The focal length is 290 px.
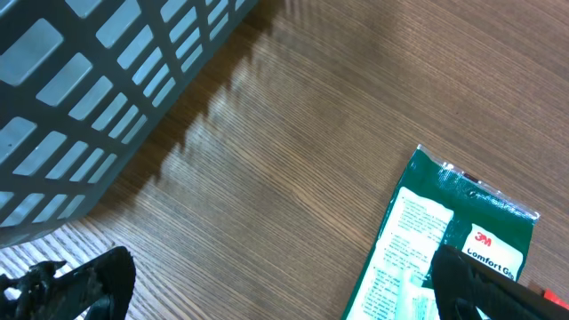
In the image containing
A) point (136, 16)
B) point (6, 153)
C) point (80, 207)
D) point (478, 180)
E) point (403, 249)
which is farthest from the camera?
point (478, 180)

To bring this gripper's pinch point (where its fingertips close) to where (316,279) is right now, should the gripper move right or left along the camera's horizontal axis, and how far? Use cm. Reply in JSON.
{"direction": "right", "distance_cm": 2.8}

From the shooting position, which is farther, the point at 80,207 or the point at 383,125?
the point at 383,125

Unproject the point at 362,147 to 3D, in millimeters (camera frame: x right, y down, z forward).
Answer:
(75, -14, 285)

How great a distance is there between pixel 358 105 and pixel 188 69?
6.54 inches

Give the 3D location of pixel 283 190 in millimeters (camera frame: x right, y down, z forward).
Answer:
(-3, 28, 271)

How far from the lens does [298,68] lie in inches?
11.78

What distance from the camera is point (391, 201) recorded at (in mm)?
268

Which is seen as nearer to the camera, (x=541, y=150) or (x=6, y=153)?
(x=6, y=153)

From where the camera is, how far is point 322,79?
0.30m

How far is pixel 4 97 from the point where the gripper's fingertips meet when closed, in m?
0.12

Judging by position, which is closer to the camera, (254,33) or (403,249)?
(403,249)

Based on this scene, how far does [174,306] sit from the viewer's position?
24.3 cm

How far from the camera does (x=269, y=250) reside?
258 mm

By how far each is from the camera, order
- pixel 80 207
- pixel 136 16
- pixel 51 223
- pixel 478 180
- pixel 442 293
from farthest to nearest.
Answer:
pixel 478 180, pixel 80 207, pixel 51 223, pixel 136 16, pixel 442 293

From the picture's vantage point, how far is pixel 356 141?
0.939ft

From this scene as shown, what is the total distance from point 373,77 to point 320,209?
14.9 centimetres

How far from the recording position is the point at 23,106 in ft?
0.40

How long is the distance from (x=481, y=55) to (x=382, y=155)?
6.66 inches

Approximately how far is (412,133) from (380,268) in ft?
0.45

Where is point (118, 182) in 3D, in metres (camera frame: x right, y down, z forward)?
(-0.152, 0.020, 0.261)

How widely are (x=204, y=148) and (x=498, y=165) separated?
294mm

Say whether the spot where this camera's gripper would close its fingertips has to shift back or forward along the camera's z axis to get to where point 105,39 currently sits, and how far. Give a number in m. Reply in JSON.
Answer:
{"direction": "forward", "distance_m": 0.046}

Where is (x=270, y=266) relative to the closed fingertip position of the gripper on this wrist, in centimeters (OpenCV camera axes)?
(-1.3, 6.0, 16.0)

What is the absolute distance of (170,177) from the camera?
266 millimetres

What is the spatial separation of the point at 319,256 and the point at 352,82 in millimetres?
177

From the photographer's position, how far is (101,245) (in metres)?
0.25
